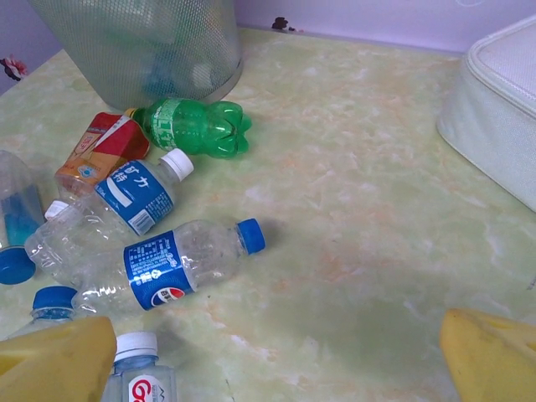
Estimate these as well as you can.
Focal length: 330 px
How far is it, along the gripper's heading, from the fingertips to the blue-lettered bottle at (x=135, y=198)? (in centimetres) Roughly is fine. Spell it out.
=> twenty centimetres
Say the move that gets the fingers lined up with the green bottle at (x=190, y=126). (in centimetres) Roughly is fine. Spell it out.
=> left nine centimetres, then up zero centimetres
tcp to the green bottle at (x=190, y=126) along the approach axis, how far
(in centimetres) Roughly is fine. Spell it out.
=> twenty-eight centimetres
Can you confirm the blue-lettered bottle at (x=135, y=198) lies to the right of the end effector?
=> no
